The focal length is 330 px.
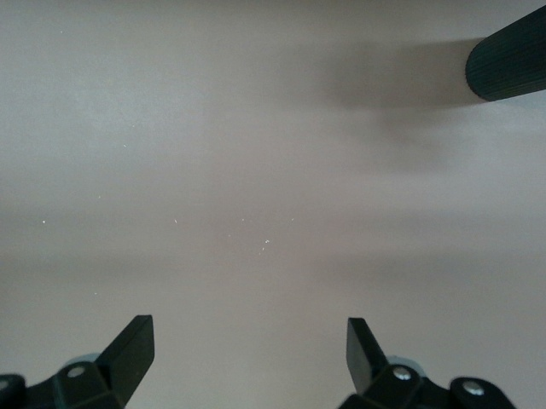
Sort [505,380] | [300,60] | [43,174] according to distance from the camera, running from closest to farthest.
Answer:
1. [300,60]
2. [43,174]
3. [505,380]

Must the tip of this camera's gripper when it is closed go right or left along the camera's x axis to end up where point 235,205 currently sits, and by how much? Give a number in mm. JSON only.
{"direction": "left", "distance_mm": 55}

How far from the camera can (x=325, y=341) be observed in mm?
583

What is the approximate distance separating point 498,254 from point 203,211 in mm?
501

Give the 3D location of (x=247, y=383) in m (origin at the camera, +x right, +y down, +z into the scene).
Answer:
(-0.050, 0.324, 0.599)

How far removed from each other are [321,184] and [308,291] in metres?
0.186

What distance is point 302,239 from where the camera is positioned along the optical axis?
21.64 inches

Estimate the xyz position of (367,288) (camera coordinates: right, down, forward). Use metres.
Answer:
(0.158, 0.142, 0.565)

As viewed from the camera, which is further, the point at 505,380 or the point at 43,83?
the point at 505,380

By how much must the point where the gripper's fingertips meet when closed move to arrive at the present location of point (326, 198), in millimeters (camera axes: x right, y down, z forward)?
(94, -72, 374)

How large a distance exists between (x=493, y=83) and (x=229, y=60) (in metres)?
0.376

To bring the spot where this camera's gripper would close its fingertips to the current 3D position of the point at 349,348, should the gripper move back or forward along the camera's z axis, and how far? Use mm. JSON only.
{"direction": "back", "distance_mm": 23}

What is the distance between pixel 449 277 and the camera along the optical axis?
1.838ft

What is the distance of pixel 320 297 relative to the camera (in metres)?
0.568

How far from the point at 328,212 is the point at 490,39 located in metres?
0.332

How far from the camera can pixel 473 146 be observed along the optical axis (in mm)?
522

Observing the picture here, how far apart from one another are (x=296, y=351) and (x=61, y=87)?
1.916 feet

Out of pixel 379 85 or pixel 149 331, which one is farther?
pixel 379 85

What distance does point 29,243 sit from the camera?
0.553 meters

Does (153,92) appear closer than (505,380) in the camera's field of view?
Yes

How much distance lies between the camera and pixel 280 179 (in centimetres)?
53.3

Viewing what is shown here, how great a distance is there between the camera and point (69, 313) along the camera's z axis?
1.891ft

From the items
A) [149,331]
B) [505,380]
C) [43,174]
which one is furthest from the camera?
[505,380]

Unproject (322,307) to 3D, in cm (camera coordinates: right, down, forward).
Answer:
(8.3, 17.6, 57.1)

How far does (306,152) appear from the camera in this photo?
525mm

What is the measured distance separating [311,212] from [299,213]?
20 mm

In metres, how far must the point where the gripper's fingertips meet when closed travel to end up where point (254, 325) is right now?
0.442
